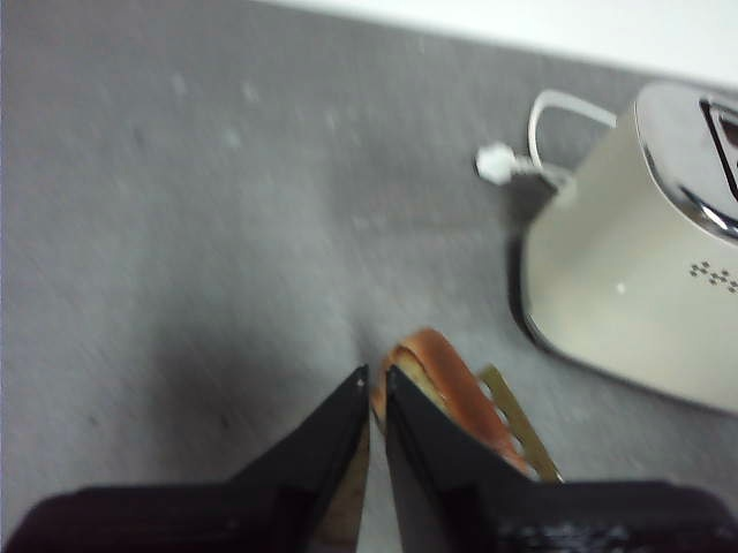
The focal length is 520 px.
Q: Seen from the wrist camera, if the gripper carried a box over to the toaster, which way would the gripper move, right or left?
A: right
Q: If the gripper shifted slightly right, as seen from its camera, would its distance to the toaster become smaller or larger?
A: smaller
